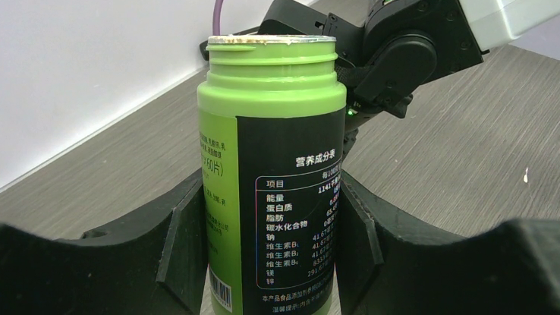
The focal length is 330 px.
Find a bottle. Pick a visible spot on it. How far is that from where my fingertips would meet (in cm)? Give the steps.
Where the fingertips would meet: pixel (269, 173), depth ≈ 14.9 cm
Bottle: pixel (271, 94), depth ≈ 9.2 cm
Forward = object depth - fingertip depth = 9.2 - 14.9 = -5.7 cm
Right of the fingertips ≈ 0.2 cm
Down from the fingertips ≈ -2.9 cm
Straight-line distance = sqrt(forward^2 + right^2 + down^2) = sqrt((-5.7)^2 + 0.2^2 + (-2.9)^2) = 6.4 cm
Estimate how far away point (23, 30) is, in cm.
45.7
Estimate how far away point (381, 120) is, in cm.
52.7
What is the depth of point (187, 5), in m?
0.609
